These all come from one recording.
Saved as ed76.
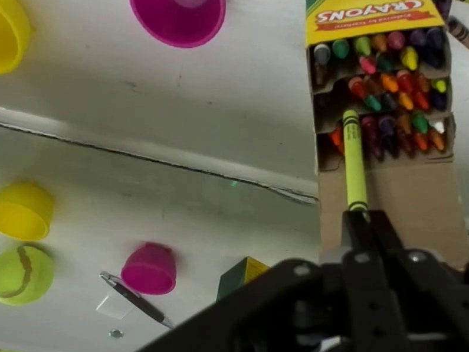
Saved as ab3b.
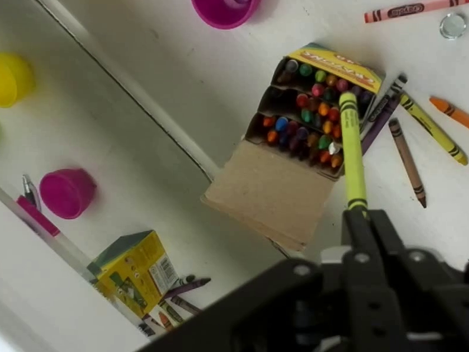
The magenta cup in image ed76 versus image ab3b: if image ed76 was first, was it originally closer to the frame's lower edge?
Yes

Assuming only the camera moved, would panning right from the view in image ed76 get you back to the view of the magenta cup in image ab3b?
Yes

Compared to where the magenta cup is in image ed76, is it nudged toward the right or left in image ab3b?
Left

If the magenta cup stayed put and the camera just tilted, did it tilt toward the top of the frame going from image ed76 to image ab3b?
No

